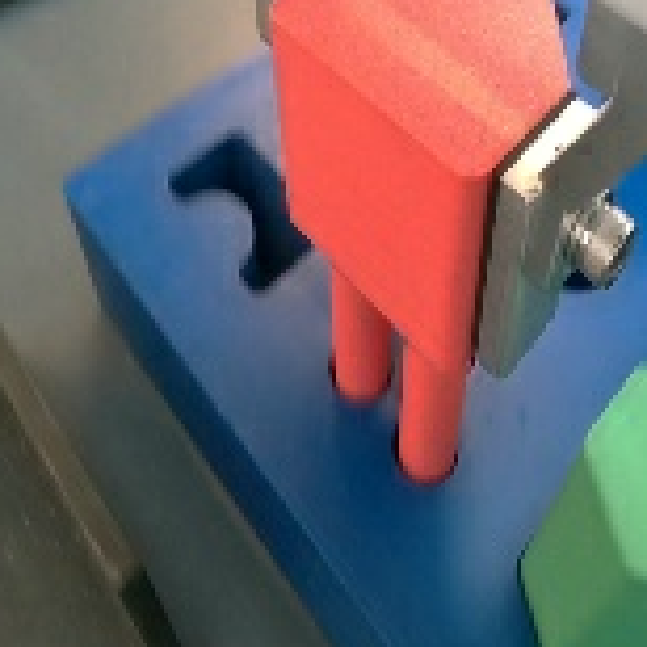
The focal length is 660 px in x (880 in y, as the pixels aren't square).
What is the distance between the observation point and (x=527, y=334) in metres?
0.136

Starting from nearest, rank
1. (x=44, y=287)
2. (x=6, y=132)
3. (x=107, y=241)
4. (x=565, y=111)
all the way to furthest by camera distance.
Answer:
(x=565, y=111), (x=107, y=241), (x=44, y=287), (x=6, y=132)

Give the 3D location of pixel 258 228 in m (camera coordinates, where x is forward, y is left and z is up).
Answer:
(0.261, 0.025, 0.028)

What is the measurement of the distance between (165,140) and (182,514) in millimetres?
97

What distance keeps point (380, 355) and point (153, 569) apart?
96 millimetres

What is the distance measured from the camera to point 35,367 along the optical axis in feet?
0.823

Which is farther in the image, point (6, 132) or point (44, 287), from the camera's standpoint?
point (6, 132)

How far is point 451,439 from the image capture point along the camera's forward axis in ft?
0.557

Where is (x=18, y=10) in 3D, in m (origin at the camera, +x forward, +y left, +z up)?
(0.345, 0.152, 0.117)

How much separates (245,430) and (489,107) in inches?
3.88

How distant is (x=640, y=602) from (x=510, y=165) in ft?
0.221

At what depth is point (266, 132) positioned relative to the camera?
0.780 feet

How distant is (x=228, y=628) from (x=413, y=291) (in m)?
0.117

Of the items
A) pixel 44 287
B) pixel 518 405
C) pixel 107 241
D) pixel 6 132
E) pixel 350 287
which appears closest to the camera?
pixel 350 287

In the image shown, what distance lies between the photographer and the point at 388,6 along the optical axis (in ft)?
0.436

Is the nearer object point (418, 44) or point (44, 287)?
point (418, 44)

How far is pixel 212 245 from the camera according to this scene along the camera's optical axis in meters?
0.213

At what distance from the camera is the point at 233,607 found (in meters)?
0.211

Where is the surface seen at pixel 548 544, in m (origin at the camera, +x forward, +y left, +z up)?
(0.146, -0.052, -0.038)

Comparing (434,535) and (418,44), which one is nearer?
(418,44)

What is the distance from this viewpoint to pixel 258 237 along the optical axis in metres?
0.264

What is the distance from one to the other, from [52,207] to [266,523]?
15.2 centimetres

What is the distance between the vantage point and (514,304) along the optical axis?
124mm
